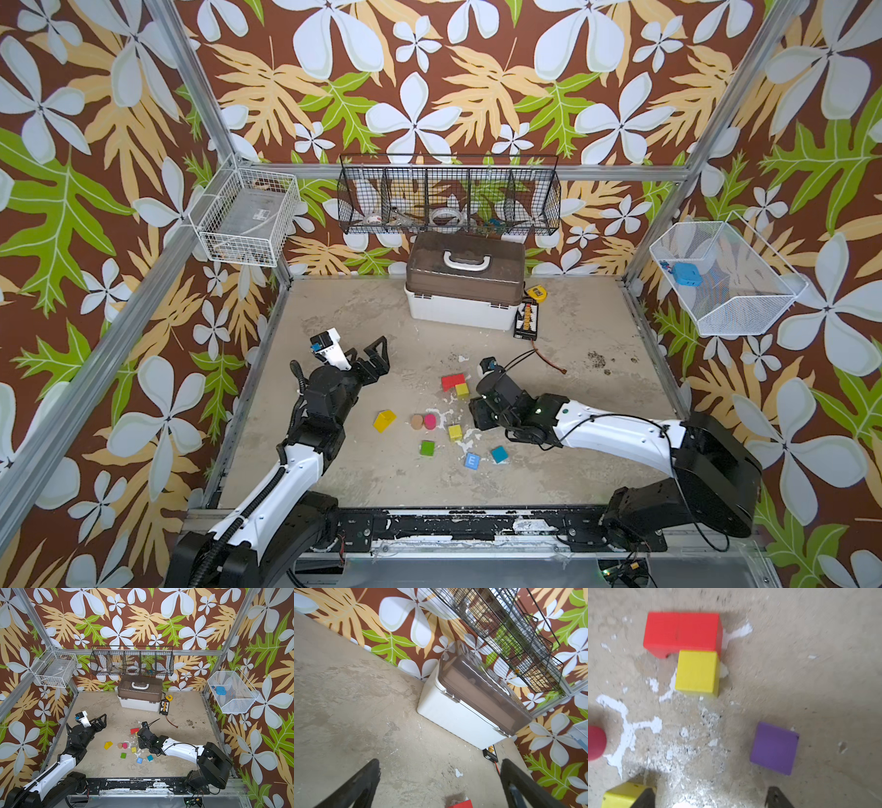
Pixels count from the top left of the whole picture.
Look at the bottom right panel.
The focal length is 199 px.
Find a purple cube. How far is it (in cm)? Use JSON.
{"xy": [775, 747], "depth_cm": 14.6}
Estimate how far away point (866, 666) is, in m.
0.160
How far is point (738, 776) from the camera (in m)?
0.161
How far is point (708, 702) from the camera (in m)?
0.175
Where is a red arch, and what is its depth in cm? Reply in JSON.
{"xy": [682, 632], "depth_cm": 15.8}
